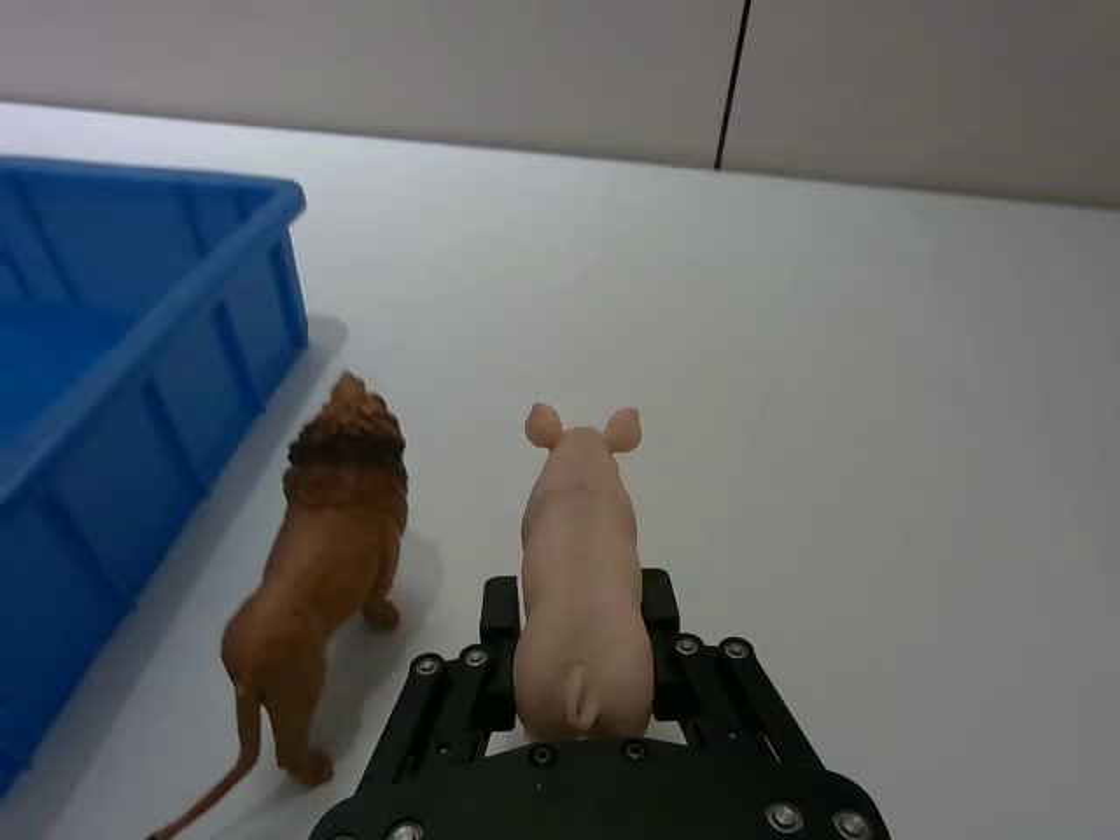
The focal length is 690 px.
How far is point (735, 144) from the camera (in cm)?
49.5
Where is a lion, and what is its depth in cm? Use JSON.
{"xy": [322, 559], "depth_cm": 17.2}
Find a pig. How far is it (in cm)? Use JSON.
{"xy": [574, 524], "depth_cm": 15.7}
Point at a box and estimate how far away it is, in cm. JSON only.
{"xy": [174, 375], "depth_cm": 21.8}
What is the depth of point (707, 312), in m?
0.362
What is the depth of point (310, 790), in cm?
17.9
